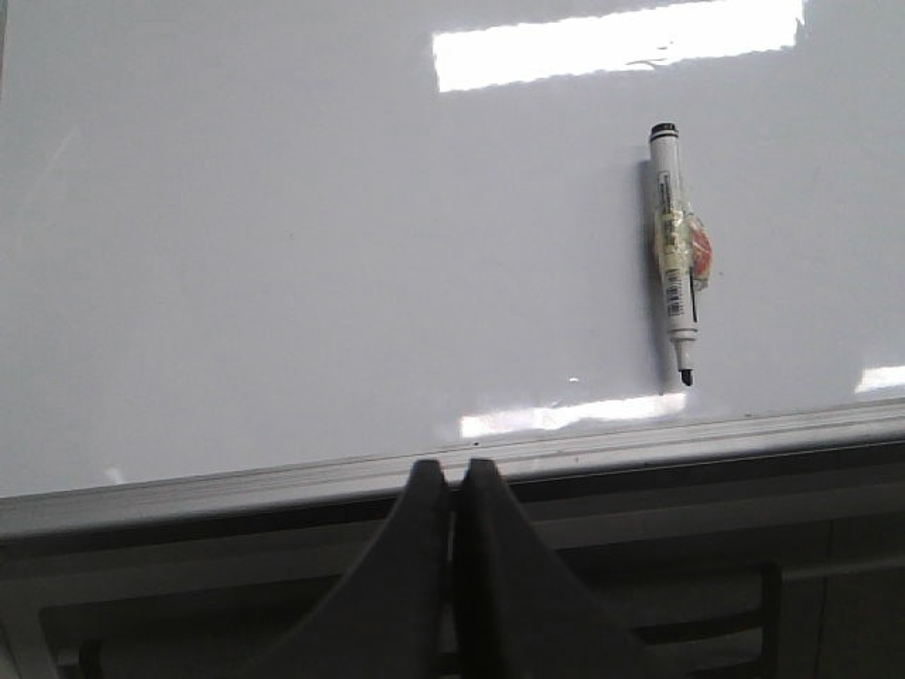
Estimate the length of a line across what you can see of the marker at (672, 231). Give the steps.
Physical span ≈ 13.4 cm
Opposite edges: (667, 123), (681, 381)
Span in the image = √((681 − 667)² + (381 − 123)²) = 258 px
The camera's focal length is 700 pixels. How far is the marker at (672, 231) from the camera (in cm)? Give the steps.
Depth = focal length × physical span / span in the image = 700 × 13.4 / 258 = 36.4 cm
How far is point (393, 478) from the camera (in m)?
0.337
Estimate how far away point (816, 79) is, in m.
0.395
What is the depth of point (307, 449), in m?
0.340
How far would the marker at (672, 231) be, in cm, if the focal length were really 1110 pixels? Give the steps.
Depth = focal length × physical span / span in the image = 1110 × 13.4 / 258 = 57.7 cm
